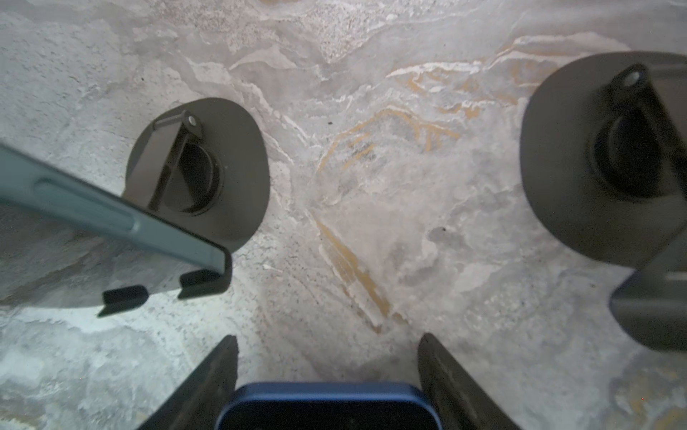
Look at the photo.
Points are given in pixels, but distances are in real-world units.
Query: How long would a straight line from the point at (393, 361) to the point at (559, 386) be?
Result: 2.3 in or so.
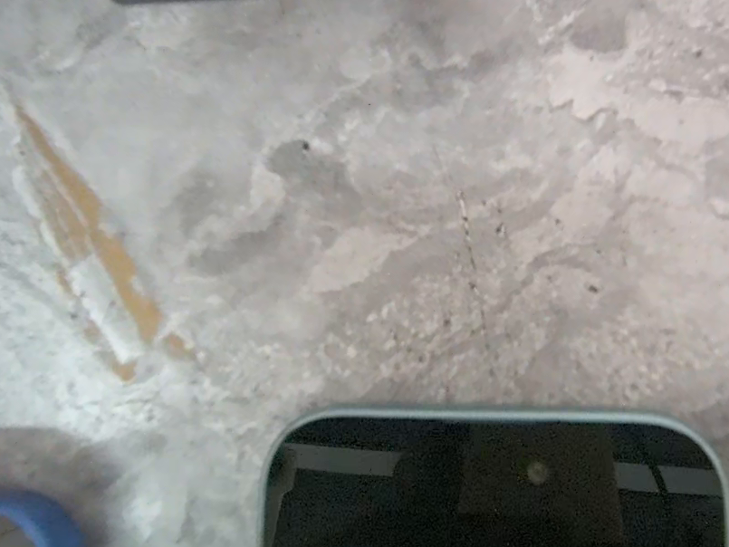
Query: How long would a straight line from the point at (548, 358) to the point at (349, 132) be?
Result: 2.0 in or so.
